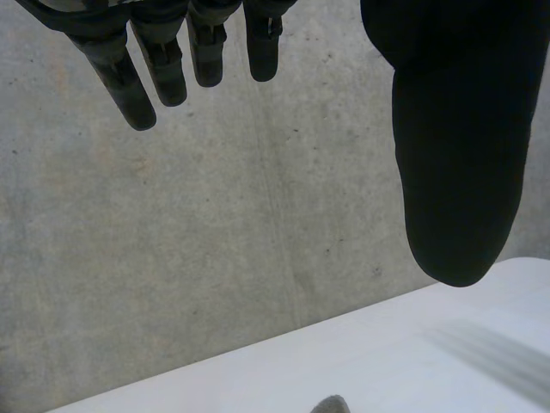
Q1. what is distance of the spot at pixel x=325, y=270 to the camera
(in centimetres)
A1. 76.1

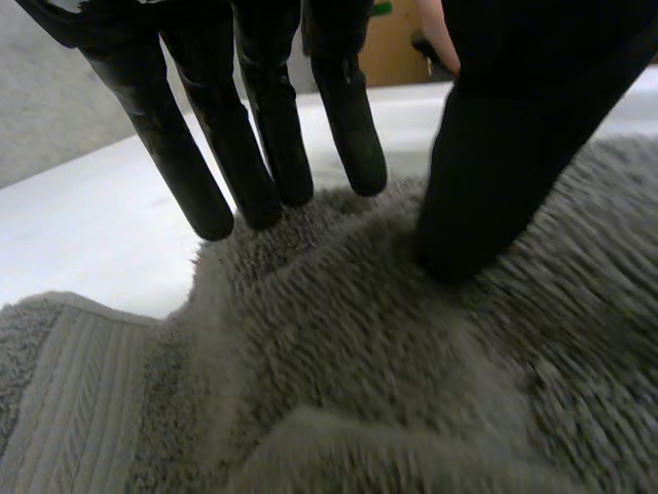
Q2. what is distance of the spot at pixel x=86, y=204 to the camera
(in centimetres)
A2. 41.6

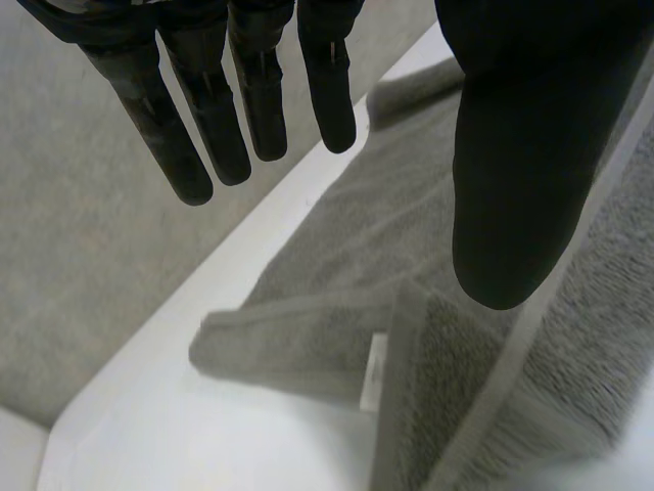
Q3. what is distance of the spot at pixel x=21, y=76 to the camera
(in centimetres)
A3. 54.2

